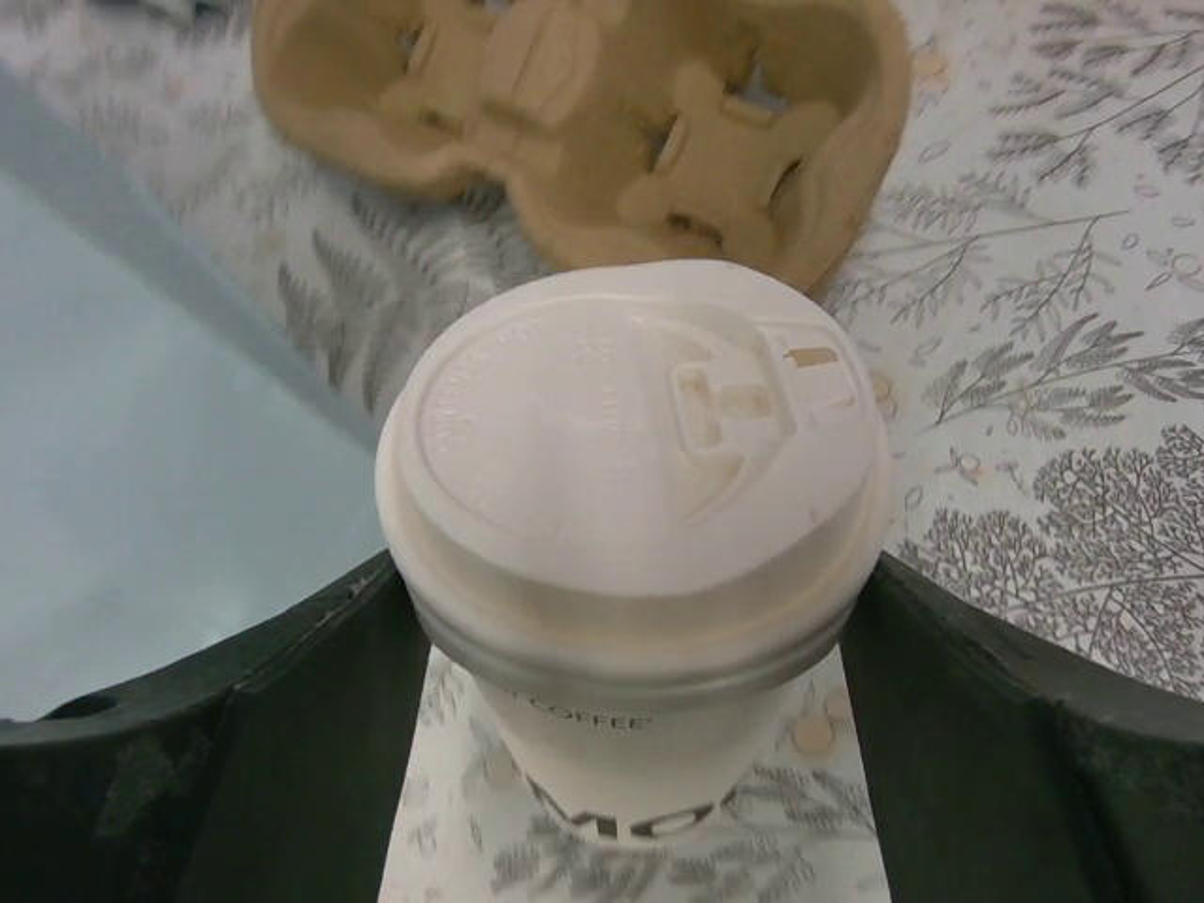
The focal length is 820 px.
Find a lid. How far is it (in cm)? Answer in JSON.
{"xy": [634, 450], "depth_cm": 12.0}
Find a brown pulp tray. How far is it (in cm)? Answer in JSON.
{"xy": [680, 123], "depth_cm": 26.8}
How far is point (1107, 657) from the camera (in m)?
0.221
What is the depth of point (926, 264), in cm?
26.8
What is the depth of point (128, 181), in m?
0.330
